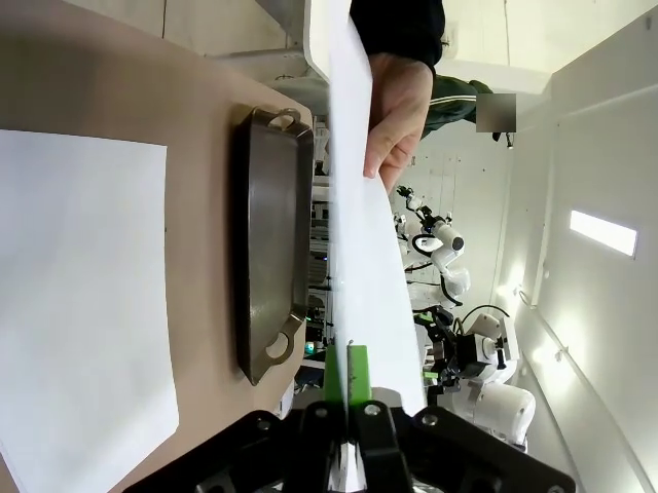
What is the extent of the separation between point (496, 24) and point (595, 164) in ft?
5.125

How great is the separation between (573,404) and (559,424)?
0.826 ft

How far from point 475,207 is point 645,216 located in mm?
3084

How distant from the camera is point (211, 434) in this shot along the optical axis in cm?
44.9

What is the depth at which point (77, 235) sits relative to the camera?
222mm

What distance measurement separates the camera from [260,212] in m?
0.550

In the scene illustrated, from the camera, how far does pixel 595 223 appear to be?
220.9cm

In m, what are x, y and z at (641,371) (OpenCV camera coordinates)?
(1.695, 0.597, 1.476)

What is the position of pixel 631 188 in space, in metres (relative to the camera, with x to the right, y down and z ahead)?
(1.830, -0.458, 1.720)

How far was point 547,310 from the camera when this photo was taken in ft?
9.908

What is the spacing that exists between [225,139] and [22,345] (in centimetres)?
33.2

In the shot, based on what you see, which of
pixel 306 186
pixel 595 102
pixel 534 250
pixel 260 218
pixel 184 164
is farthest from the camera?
pixel 534 250

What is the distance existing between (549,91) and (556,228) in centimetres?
137.3

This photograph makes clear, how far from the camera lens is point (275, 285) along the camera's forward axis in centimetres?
64.3

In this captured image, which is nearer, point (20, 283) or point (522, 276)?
point (20, 283)

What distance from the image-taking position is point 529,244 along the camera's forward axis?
3.628 metres

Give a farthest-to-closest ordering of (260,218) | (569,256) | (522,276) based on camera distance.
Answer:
1. (522,276)
2. (569,256)
3. (260,218)

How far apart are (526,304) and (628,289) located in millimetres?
1887

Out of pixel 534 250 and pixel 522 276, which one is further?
pixel 522 276

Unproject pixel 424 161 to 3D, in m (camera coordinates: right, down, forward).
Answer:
(1.204, -1.350, 4.709)

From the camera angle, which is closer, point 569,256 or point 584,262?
point 584,262

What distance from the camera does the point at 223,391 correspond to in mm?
486

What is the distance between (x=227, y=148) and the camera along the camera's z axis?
434 millimetres
